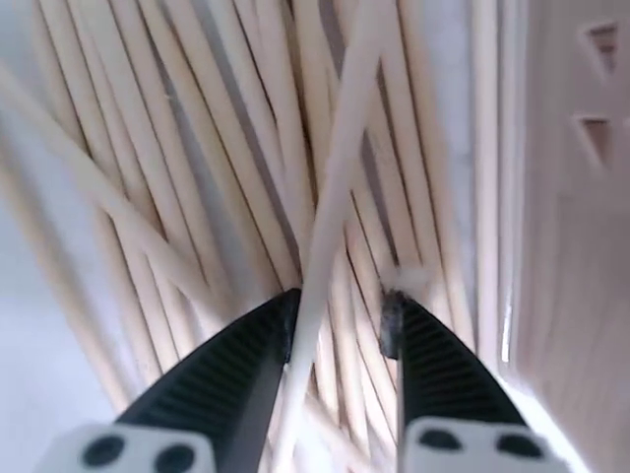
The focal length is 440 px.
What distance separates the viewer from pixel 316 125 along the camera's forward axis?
0.363 feet

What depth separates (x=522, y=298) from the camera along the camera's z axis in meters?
0.131

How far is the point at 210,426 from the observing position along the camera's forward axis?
8.3cm

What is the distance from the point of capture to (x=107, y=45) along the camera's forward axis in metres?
0.103

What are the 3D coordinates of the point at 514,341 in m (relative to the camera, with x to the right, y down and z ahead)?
(0.058, 0.032, 0.136)

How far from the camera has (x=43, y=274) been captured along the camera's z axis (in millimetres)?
122

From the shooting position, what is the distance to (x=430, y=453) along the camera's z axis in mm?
72

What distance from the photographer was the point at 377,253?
0.405 feet

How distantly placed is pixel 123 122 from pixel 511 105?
0.097 meters

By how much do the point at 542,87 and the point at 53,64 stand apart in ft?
0.388

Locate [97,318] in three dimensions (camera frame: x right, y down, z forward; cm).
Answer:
(-6.5, 2.3, 12.7)

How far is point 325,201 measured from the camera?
0.117 metres

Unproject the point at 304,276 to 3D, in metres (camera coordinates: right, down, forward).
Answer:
(-0.006, 0.011, 0.124)

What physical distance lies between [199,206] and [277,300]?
3.3cm

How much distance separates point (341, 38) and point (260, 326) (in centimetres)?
7.3

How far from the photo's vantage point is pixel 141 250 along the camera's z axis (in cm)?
11.9

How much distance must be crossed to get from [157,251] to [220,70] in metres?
0.050

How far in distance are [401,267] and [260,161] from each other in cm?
4.9
